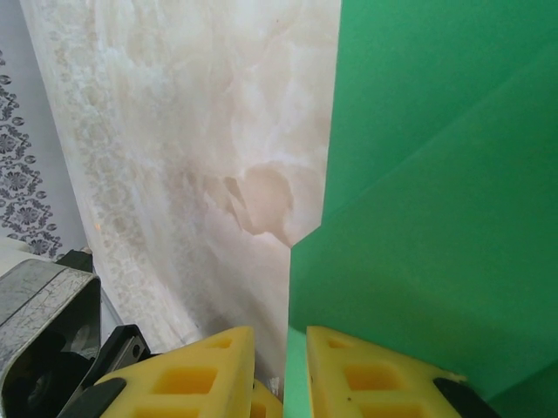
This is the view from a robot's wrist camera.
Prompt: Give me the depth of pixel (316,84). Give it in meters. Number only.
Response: 0.082

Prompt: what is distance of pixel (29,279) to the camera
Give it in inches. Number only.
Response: 3.9

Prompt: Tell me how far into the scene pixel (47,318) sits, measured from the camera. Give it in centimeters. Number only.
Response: 8.8

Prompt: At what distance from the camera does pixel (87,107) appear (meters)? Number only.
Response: 0.285

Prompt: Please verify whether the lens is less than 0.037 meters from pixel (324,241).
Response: No

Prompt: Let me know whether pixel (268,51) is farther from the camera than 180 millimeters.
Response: No

